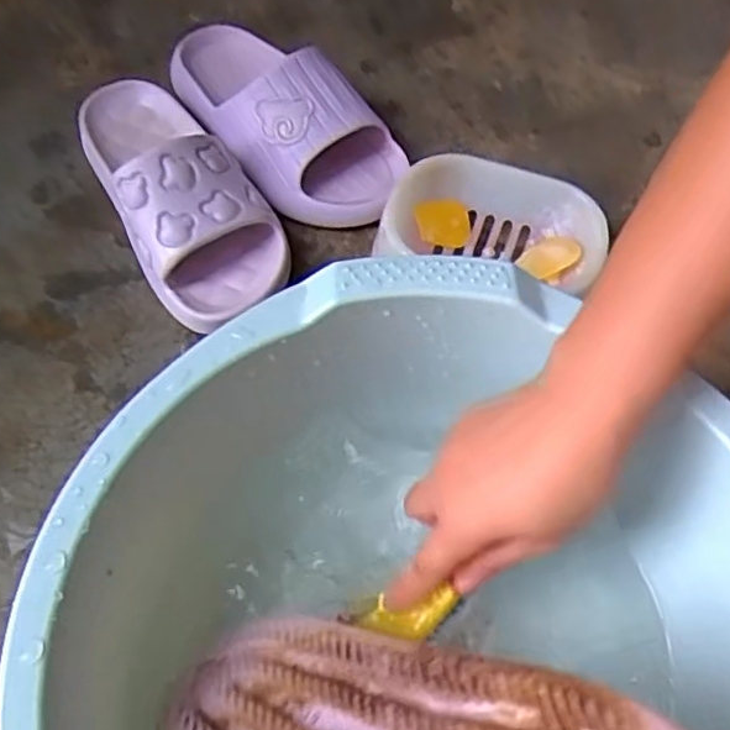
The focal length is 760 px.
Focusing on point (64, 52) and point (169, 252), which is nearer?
point (169, 252)

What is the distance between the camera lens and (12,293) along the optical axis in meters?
0.561

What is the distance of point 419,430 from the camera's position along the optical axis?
474mm

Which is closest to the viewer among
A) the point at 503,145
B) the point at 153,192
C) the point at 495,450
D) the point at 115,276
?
the point at 495,450

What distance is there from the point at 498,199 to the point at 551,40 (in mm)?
241

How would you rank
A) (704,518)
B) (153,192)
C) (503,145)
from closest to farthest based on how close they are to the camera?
(704,518) < (153,192) < (503,145)

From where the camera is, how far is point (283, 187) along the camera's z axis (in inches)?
23.16

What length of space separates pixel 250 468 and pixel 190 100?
356 millimetres

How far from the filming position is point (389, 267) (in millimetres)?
386

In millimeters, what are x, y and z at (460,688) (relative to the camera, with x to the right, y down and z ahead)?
(39, 134, 312)

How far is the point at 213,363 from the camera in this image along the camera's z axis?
0.368 meters

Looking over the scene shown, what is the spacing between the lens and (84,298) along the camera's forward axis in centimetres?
56.5

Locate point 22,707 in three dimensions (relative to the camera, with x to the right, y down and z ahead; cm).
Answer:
(-13.4, 13.4, 29.1)

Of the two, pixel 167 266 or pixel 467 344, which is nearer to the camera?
pixel 467 344

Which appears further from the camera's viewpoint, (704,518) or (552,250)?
(552,250)

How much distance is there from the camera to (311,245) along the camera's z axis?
59.8cm

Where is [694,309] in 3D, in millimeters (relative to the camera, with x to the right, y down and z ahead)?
(138, -23, 319)

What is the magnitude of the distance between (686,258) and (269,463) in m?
0.248

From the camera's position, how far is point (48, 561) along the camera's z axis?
1.037 feet

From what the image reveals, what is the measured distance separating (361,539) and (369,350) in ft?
0.378

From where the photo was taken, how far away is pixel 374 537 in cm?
44.3

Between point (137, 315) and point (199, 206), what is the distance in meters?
0.094

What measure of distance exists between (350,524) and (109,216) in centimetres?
33.1
